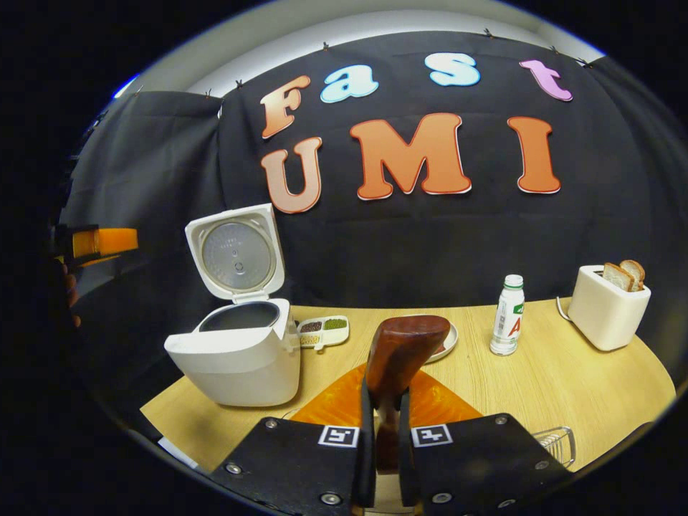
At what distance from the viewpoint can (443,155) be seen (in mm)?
583

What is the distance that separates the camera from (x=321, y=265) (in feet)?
2.798

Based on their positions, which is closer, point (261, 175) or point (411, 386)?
point (411, 386)

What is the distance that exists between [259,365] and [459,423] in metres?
0.315

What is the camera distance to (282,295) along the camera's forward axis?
961 millimetres

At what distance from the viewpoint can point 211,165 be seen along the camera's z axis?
0.894m

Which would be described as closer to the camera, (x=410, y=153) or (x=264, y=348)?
(x=264, y=348)

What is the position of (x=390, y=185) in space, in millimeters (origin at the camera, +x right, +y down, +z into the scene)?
(140, -259, 676)

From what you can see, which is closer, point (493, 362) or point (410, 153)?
point (493, 362)

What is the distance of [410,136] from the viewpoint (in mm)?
605

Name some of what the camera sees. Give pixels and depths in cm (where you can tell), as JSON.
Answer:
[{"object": "white bottle", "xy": [509, 316], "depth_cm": 34.3}, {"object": "toaster", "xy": [605, 307]}, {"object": "cooker", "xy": [237, 355], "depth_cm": 27.9}, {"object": "plate", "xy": [451, 342]}, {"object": "wire holder", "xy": [556, 444]}, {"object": "wooden table", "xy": [567, 386]}]

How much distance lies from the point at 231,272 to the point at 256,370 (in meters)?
0.302

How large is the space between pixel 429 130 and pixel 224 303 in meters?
1.299

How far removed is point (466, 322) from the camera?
0.544 metres

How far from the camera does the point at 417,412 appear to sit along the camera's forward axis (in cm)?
7.7

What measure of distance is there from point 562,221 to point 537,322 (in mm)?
376

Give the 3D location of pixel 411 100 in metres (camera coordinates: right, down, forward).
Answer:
(0.191, -0.591, 0.565)

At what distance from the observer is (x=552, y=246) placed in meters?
0.502
